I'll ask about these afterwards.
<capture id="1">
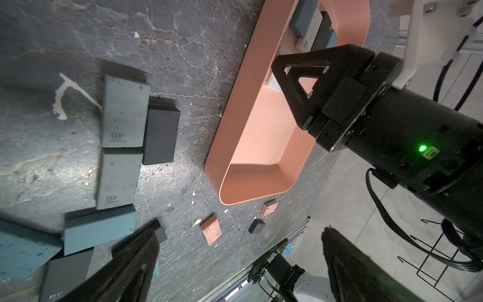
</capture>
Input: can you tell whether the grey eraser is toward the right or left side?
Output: left
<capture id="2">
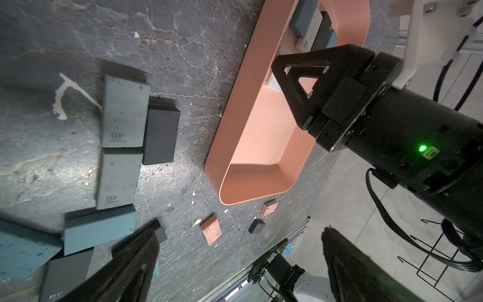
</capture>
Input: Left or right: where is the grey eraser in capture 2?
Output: left
